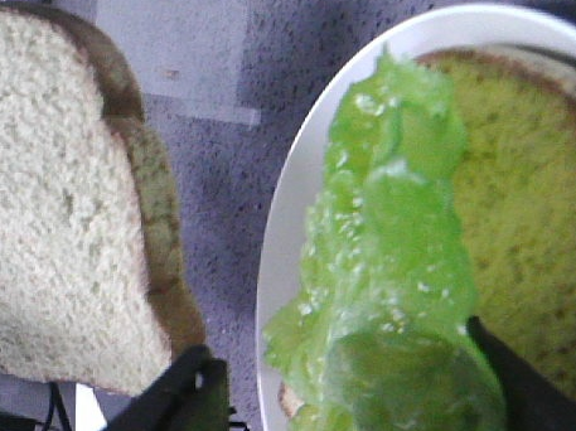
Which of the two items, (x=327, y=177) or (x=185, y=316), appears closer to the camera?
(x=327, y=177)

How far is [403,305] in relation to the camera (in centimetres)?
10.3

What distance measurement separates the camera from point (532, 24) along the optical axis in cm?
14.0

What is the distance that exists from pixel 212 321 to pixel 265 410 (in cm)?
11.2

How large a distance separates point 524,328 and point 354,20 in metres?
0.148

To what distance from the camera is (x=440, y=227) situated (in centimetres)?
10.5

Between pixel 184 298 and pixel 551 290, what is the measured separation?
133mm

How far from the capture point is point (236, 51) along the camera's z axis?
0.335 meters

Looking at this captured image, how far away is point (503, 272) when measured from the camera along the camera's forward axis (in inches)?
5.55

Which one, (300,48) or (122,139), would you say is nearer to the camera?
(122,139)

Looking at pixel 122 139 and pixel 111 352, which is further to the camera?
pixel 111 352

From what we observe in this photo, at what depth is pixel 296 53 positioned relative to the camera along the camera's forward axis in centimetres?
27.9

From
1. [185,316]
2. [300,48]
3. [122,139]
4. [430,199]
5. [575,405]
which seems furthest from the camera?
[300,48]

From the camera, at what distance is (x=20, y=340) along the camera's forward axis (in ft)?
0.811

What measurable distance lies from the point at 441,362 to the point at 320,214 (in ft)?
0.134

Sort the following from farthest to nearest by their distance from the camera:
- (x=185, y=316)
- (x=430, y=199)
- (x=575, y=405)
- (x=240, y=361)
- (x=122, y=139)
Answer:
1. (x=240, y=361)
2. (x=185, y=316)
3. (x=122, y=139)
4. (x=430, y=199)
5. (x=575, y=405)

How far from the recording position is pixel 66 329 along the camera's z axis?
0.234 m

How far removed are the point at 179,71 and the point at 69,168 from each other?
21.7 centimetres

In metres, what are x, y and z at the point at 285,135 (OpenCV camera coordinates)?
(-0.001, -0.037, 0.285)

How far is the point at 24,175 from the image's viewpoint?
0.215 metres

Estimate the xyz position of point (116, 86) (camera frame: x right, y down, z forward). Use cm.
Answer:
(-5.3, -4.0, 19.8)

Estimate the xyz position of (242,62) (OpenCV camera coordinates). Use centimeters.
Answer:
(-2.3, -8.0, 32.7)

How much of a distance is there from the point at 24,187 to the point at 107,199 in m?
0.033
